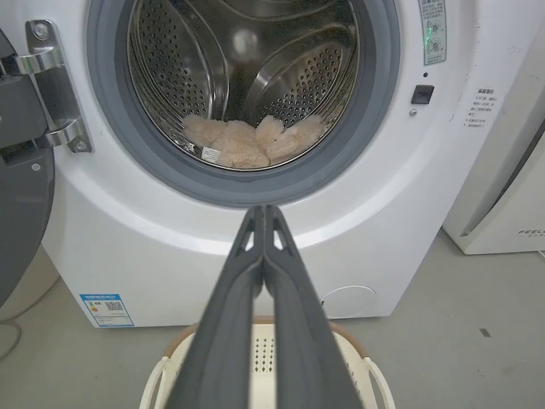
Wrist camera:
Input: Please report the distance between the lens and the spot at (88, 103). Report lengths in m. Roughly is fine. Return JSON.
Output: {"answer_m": 0.31}
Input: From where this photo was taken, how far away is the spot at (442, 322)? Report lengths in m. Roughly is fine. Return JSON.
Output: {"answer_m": 0.63}
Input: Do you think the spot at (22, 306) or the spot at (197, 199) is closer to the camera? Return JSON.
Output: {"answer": "spot at (197, 199)"}
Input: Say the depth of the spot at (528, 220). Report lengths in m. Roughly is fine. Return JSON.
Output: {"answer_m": 0.70}
